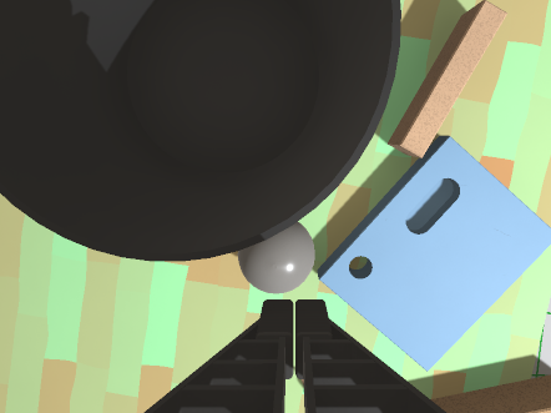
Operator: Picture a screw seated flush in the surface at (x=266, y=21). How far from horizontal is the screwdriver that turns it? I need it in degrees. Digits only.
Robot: 90
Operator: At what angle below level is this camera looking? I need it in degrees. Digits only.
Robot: 79
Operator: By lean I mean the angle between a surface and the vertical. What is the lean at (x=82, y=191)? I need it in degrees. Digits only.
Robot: 5
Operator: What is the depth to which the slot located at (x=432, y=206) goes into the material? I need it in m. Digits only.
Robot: 0.009
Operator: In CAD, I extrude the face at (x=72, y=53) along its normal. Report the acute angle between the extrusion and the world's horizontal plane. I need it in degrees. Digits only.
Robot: 11
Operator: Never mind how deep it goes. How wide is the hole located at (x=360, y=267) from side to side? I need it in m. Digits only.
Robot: 0.014
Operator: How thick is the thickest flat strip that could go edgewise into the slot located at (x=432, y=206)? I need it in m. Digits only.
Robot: 0.015
